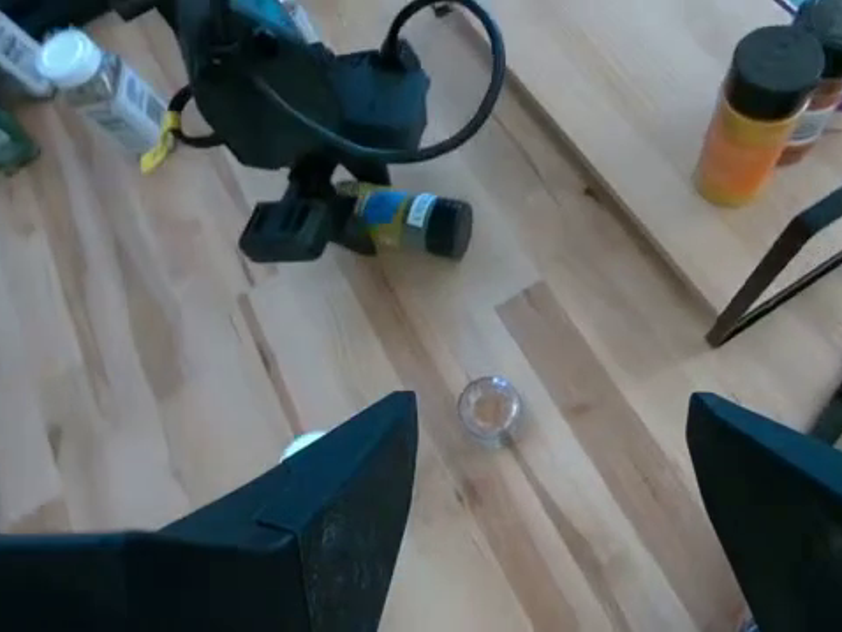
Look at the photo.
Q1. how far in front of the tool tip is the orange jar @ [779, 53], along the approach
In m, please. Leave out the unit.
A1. 0.222

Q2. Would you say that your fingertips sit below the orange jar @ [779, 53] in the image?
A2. yes

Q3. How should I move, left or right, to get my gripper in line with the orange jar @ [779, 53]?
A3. right

